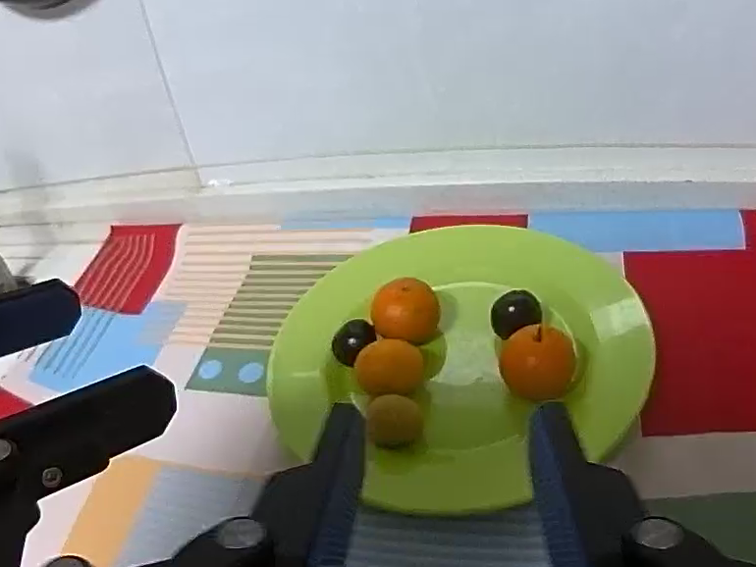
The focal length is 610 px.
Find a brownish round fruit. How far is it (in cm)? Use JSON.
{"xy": [391, 363], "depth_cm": 31.5}
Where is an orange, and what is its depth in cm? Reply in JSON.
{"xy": [402, 306], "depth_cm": 34.4}
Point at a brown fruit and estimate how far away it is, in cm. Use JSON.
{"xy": [397, 421], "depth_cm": 29.1}
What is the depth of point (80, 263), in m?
0.499
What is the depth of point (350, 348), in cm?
34.1
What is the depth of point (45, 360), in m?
0.380
